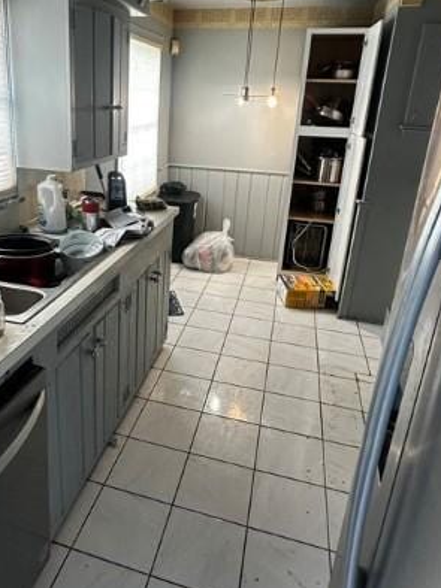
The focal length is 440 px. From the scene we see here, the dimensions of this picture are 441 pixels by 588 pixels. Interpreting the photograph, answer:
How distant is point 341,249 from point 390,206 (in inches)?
20.4

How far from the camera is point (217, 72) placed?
427 centimetres

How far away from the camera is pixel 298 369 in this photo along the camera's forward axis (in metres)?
3.06

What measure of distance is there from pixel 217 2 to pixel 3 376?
156 inches

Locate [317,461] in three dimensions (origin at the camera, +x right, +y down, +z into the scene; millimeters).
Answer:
(435, 790, 2339)

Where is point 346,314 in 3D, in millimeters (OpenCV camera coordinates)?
(958, 126, 3796)

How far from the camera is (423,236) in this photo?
0.72 meters

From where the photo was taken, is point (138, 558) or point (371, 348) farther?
point (371, 348)

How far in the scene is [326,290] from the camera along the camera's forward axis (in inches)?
152

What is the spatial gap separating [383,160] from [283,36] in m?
1.79

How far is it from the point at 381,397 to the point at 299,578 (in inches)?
53.7

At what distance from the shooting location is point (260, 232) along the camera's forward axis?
4833 millimetres

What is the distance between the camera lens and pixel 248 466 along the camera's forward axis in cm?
224

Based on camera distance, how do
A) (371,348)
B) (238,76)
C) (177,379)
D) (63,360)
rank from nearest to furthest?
1. (63,360)
2. (177,379)
3. (371,348)
4. (238,76)

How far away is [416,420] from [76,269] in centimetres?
143

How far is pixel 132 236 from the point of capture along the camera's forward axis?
2142 millimetres

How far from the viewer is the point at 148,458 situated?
2167mm

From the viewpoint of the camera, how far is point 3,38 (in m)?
1.81

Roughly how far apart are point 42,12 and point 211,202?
3099mm

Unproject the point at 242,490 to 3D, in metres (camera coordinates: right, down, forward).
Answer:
(0.07, 0.85, 2.11)

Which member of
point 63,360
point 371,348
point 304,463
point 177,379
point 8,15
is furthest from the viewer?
point 371,348

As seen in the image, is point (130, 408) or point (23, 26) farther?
point (130, 408)

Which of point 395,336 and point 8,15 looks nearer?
point 395,336
